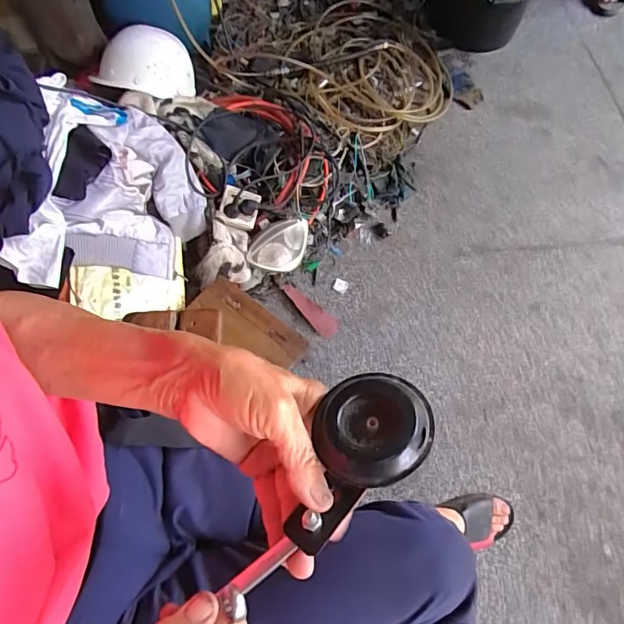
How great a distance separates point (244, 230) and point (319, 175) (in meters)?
0.248

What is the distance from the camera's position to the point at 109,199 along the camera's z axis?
925 millimetres

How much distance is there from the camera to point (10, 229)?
0.784m

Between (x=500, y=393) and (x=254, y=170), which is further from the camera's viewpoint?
(x=254, y=170)

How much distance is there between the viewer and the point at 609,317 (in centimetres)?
111.0

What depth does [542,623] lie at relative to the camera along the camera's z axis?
863mm

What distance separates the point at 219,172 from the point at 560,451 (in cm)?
99.1

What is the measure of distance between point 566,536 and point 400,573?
2.275ft

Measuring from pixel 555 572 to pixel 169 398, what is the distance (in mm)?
931

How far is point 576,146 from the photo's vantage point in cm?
132.1

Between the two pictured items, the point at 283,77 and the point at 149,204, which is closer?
the point at 149,204

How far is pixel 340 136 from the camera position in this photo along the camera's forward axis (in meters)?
1.264

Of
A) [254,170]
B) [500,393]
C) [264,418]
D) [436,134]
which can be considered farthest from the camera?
[436,134]

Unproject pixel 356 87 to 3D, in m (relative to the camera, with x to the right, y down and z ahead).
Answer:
(0.127, -0.634, 1.330)

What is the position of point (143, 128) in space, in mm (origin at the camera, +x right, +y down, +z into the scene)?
(-367, -400, 1031)

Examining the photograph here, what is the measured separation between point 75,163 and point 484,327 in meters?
0.938

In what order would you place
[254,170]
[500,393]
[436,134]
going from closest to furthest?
[500,393] < [254,170] < [436,134]

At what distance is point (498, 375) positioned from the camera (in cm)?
106.0

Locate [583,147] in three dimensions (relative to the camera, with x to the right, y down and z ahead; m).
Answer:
(0.757, -0.458, 1.315)

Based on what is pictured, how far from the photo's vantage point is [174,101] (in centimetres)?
114.9

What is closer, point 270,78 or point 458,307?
point 458,307

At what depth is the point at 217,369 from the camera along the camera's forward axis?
27.3 cm

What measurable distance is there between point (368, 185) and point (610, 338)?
2.259 ft
